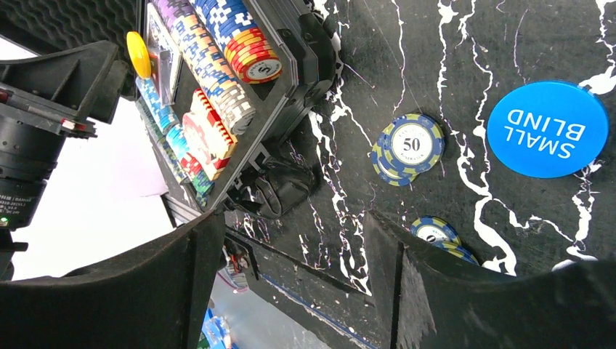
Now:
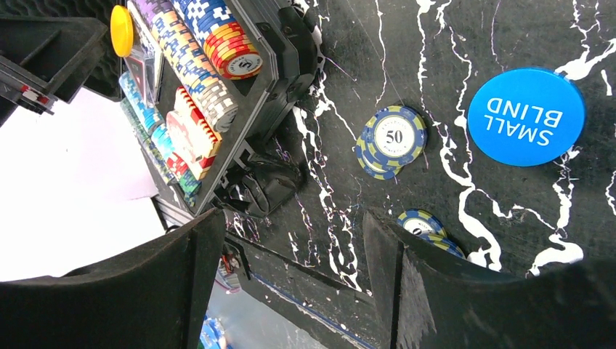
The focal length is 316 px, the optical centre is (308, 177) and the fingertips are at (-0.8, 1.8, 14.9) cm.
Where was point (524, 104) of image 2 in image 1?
[546, 116]
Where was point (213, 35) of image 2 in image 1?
[234, 40]
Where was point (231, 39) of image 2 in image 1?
[252, 45]
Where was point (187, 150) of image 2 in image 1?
[202, 151]
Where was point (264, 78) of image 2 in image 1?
[283, 83]
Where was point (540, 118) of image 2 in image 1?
[561, 131]
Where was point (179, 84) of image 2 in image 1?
[197, 87]
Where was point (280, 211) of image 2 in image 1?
[292, 214]
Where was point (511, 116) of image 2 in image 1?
[531, 128]
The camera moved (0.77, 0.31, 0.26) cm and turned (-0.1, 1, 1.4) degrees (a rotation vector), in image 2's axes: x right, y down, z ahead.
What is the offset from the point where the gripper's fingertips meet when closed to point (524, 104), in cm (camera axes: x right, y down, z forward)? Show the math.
In image 1: (546, 116)
Lens distortion: small
With the camera's turn undone = (546, 116) rotated by (0.1, -1, -1.4) degrees = (536, 111)
Parallax in x = 536 - 524 = 12 px
Pixels from centre = 536 - 308 = 228 px
Depth = (focal length · move right - pixels from centre · move ahead) / parallax = (316 · 0.77 - 228 · 0.26) / 12 = (243.32 - 59.28) / 12 = 184.04 / 12 = 15.3 cm
Right of the camera ≈ 10.6 cm
Down from the camera ≈ -3.6 cm
From the fingertips = (right, down, depth) - fingertips = (10.6, -3.6, 15.3) - (-0.8, 1.8, 14.9) = (11.4, -5.4, 0.4) cm
Is that point where the fingertips would close? no
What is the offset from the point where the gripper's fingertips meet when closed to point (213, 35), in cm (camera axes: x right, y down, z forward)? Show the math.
In image 1: (234, 40)
Lens distortion: small
With the camera's turn undone = (234, 40) rotated by (0.1, -1, -1.4) degrees = (225, 41)
Parallax in x = 225 - 213 = 12 px
Pixels from centre = 225 - 308 = -83 px
Depth = (focal length · move right - pixels from centre · move ahead) / parallax = (316 · 0.77 - (-83) · 0.26) / 12 = (243.32 - (-21.58)) / 12 = 264.9 / 12 = 22.1 cm
Right of the camera = (x - centre x) · depth / focal length = (213 - 308) · 22.1 / 316 = -6.6 cm
Down from the camera = (y - centre y) · depth / focal length = (35 - 177) · 22.1 / 316 = -9.9 cm
From the fingertips = (right, down, depth) - fingertips = (-6.6, -9.9, 22.1) - (-0.8, 1.8, 14.9) = (-5.8, -11.7, 7.2) cm
Is that point where the fingertips would close? no
